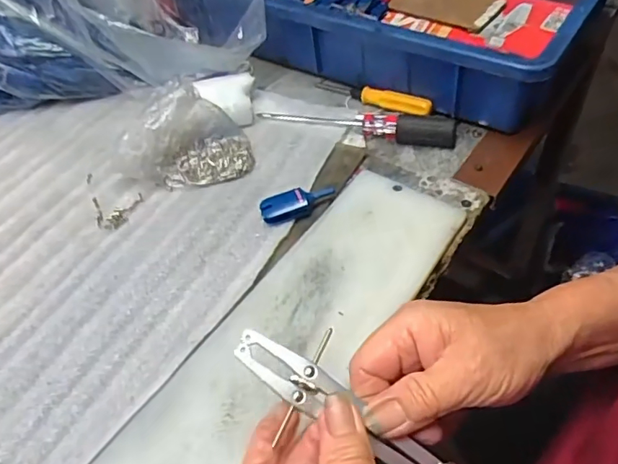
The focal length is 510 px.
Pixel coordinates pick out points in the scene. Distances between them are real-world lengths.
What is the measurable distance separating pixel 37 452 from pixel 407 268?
0.241m

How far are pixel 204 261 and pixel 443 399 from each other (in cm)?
20.6

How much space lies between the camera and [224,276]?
0.357 m

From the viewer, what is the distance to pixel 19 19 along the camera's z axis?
487mm

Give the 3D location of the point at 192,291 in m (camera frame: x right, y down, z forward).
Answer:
(-0.079, 0.040, 0.352)

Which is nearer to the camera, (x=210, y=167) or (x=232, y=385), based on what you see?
(x=232, y=385)

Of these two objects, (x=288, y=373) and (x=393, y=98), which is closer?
(x=288, y=373)

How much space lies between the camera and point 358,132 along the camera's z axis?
1.492 ft

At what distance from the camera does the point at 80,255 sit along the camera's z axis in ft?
1.263

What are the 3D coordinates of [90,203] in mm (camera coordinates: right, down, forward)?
(-173, -22, 418)

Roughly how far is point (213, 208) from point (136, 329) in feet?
0.368

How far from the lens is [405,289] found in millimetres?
333

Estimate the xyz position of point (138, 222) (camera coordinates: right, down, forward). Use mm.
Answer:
(-131, -7, 405)

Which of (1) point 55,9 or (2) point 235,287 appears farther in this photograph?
(1) point 55,9

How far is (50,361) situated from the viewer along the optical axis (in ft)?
1.074

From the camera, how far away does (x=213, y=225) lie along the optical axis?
1.282ft

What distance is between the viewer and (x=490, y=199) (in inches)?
15.22

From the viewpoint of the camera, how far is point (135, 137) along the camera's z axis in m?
0.407

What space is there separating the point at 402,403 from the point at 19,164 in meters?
0.400

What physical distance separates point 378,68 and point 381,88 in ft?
0.069

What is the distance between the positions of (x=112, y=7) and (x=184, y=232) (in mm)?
246

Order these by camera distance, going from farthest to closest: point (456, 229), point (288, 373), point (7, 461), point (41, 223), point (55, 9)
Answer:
point (55, 9) → point (41, 223) → point (456, 229) → point (7, 461) → point (288, 373)

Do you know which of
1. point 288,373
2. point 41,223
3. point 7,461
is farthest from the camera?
point 41,223
